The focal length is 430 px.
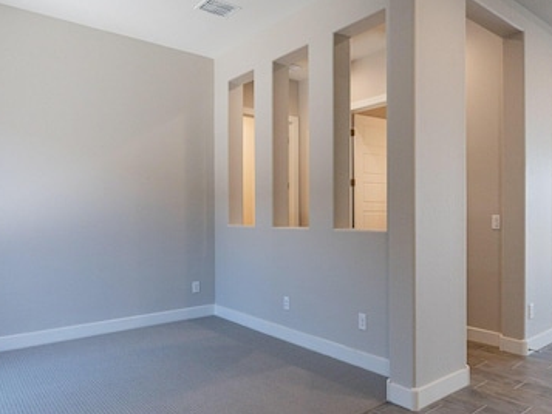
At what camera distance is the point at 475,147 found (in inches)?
149

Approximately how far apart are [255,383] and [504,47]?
3.37 metres

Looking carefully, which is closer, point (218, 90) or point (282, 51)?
point (282, 51)

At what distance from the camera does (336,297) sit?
3488 millimetres

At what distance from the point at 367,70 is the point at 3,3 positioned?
3.36 m

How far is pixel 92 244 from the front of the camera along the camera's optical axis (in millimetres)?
4613

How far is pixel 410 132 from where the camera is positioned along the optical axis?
2515 millimetres

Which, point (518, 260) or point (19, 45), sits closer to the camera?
point (518, 260)

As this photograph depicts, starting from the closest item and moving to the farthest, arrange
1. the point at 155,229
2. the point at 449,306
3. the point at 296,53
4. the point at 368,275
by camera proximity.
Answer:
the point at 449,306, the point at 368,275, the point at 296,53, the point at 155,229

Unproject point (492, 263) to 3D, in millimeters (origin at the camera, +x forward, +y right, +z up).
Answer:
(3571, 1938, -505)

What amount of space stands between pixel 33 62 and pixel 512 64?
425 cm

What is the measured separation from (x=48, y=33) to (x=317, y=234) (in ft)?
10.2

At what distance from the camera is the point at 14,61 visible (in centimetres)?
430

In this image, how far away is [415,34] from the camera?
251 centimetres

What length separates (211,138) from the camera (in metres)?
5.30

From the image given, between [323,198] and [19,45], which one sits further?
[19,45]

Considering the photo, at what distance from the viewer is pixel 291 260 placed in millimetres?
3976

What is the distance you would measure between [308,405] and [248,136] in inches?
156

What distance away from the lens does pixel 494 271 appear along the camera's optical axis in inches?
140

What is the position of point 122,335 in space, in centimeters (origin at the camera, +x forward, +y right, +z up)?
(452, -144, -127)

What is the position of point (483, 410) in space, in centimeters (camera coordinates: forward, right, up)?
(239, 124, -122)

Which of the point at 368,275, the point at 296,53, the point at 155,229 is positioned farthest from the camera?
the point at 155,229

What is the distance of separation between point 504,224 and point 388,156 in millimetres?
1550
